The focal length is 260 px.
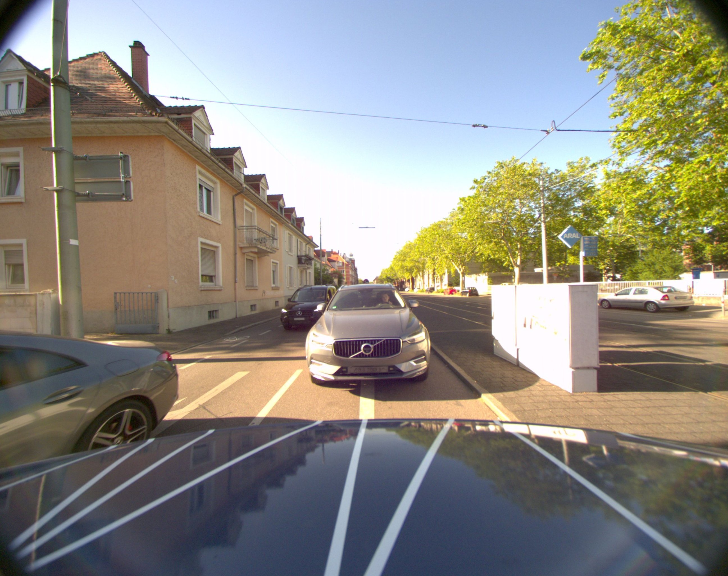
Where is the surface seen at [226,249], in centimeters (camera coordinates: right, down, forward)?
(-718, -214, 1321)

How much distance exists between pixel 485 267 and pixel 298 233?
5463 cm

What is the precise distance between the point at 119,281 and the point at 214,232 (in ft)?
13.6

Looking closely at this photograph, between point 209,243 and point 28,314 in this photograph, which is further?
point 209,243

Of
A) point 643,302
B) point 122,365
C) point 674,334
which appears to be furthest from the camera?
point 643,302

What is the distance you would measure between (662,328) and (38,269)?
21.6 m

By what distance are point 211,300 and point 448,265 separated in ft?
149

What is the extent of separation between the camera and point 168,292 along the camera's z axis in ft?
30.7

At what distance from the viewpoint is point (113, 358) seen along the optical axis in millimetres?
2888

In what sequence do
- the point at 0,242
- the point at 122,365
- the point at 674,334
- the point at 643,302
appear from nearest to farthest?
the point at 122,365, the point at 674,334, the point at 0,242, the point at 643,302

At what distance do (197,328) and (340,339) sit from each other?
9.86 metres

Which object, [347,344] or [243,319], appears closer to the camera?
[347,344]

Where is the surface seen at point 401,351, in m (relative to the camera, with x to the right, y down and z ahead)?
(0.48, 0.80, 3.40)

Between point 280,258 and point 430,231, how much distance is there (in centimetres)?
3479

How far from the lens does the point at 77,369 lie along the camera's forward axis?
206cm

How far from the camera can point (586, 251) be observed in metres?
23.7

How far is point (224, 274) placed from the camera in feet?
42.8

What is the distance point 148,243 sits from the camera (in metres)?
9.20

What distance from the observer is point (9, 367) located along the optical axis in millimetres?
1718

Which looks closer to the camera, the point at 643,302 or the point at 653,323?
the point at 653,323

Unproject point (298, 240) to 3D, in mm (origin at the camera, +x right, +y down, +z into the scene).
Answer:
(-7011, -5226, 26878)

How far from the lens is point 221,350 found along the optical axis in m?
7.65

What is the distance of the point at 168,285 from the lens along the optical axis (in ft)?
30.7
